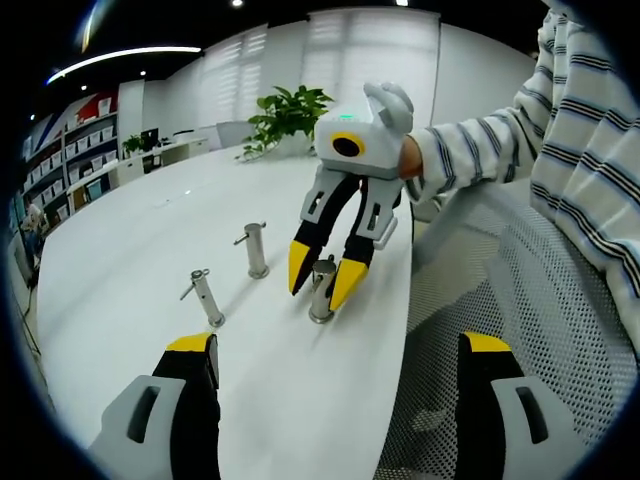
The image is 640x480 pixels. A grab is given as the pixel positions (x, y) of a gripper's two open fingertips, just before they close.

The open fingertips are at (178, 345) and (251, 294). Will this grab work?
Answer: No

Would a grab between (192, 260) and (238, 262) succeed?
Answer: No

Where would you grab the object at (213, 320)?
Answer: [[169, 306], [238, 297]]

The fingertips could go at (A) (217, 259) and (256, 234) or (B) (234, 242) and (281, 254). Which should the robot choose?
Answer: B

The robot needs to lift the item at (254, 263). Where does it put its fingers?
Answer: [[234, 249], [273, 255]]

